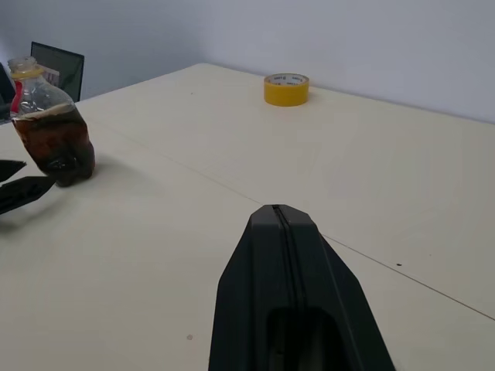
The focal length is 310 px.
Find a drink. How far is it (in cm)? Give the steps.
Location: (52, 143)
Endpoints: (17, 59), (77, 180)
Size in the image = sqrt((77 - 17)**2 + (180 - 59)**2) = 135 px
Physical size ~ 14.6 cm
Depth = focal length * physical size / size in the image = 310 * 14.6 / 135 = 33.5 cm
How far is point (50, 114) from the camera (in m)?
0.336
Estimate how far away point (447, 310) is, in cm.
22.7
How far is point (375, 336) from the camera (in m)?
0.057
